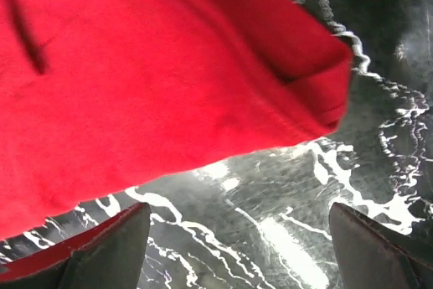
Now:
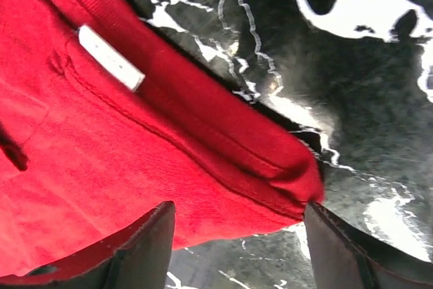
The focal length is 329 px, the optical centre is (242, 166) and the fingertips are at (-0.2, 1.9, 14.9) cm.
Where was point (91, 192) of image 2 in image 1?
[112, 102]
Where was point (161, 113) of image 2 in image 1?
[213, 0]
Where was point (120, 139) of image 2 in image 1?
[160, 33]
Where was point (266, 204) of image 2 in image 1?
[291, 116]
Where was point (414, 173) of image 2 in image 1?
out of view
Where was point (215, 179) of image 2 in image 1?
[247, 81]
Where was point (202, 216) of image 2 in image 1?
[223, 127]
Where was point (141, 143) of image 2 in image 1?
[182, 38]
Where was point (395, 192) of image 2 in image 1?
[414, 102]
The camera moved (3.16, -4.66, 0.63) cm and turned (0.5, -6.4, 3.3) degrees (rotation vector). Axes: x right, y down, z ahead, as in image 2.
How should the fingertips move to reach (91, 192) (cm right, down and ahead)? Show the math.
Same point in image 1: (112, 102)
Lens distortion: small
Corrected for the turn = (112, 102) rotated by (-0.5, 6.4, -3.3) degrees = (150, 114)
Parallax in y = 114 - 192 = -78 px
Pixels from centre = 114 - 166 = -52 px
Depth = (focal length * move down - pixels from centre * move ahead) / parallax = (329 * (-4.66) - (-52) * 0.63) / (-78) = (-1533.14 - (-32.76)) / (-78) = -1500.38 / (-78) = 19.2 cm
Right of the camera = (x - centre x) * depth / focal length = (91 - 242) * 19.2 / 329 = -8.8 cm
Down from the camera = (y - centre y) * depth / focal length = (192 - 166) * 19.2 / 329 = 1.5 cm
Offset = (right, down, depth) - fingertips = (-8.8, 1.5, 19.2) - (-0.2, 1.9, 14.9) = (-8.6, -0.4, 4.3) cm
Would closing now pinch that exact spot? no
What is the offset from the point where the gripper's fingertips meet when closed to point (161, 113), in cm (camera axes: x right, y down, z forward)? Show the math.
Same point in image 1: (213, 0)
Lens distortion: small
Corrected for the turn = (213, 0) rotated by (-0.5, 6.4, -3.3) degrees = (241, 5)
Parallax in y = 5 - 113 = -108 px
Pixels from centre = 5 - 166 = -161 px
Depth = (focal length * move down - pixels from centre * move ahead) / parallax = (329 * (-4.66) - (-161) * 0.63) / (-108) = (-1533.14 - (-101.43)) / (-108) = -1431.71 / (-108) = 13.3 cm
Right of the camera = (x - centre x) * depth / focal length = (161 - 242) * 13.3 / 329 = -3.3 cm
Down from the camera = (y - centre y) * depth / focal length = (113 - 166) * 13.3 / 329 = -2.1 cm
Offset = (right, down, depth) - fingertips = (-3.3, -2.1, 13.3) - (-0.2, 1.9, 14.9) = (-3.1, -4.0, -1.6) cm
Would closing now pinch that exact spot? no
